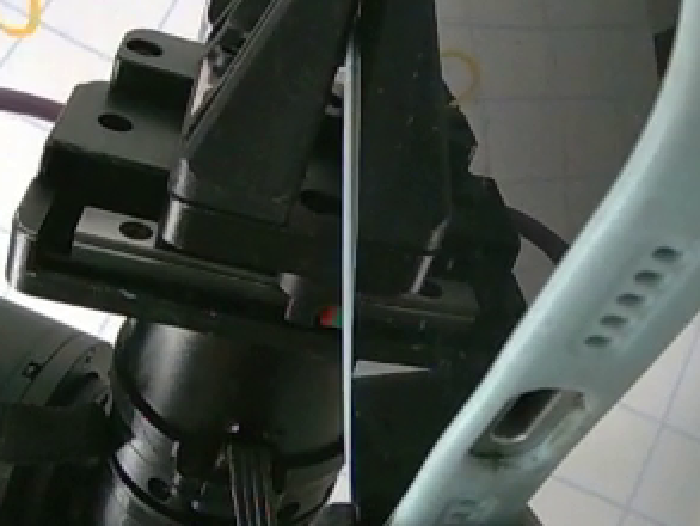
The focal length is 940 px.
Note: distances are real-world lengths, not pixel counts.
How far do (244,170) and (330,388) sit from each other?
0.174 feet

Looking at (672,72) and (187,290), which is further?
(187,290)

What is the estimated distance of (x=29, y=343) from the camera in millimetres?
227

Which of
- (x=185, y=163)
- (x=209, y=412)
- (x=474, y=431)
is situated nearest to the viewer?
(x=474, y=431)

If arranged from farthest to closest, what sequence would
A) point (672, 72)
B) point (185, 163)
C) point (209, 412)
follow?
point (209, 412) → point (185, 163) → point (672, 72)

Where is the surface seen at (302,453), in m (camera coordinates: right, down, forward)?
(-0.009, 0.039, 0.195)

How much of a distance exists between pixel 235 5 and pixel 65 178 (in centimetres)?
4.7

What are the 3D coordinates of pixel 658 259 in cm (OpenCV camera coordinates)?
(2.0, 0.0, 6.0)

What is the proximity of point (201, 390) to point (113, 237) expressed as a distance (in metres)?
0.037

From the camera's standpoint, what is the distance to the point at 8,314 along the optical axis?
23.5 cm

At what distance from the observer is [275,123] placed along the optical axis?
15.2 centimetres

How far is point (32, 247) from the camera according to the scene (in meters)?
0.165

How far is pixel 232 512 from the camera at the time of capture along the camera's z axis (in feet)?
0.665

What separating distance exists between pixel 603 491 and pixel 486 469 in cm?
67.3

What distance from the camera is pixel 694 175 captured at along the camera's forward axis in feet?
0.180

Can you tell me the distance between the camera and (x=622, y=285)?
6.2cm

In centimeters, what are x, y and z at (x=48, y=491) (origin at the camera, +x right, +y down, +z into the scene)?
(-7.1, 5.4, 23.0)

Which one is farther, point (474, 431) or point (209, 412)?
point (209, 412)

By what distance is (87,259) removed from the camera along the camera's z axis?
0.547 ft

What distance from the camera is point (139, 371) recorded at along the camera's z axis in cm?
19.7

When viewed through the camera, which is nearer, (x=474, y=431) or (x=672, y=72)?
(x=672, y=72)

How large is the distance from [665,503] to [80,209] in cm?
63.4

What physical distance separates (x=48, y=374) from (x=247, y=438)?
0.057m
